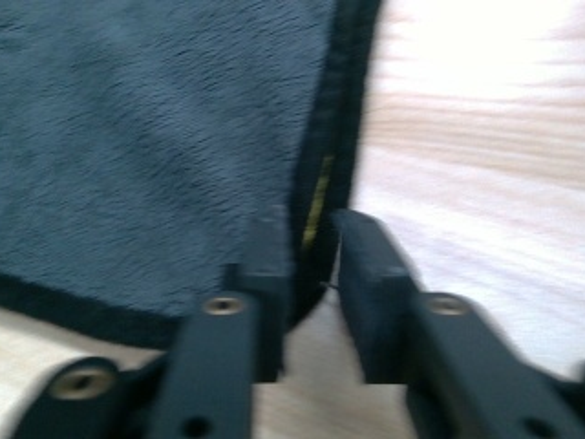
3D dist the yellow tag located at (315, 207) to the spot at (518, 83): 9.2 cm.
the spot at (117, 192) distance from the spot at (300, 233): 5.5 cm.
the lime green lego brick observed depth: Not in frame.
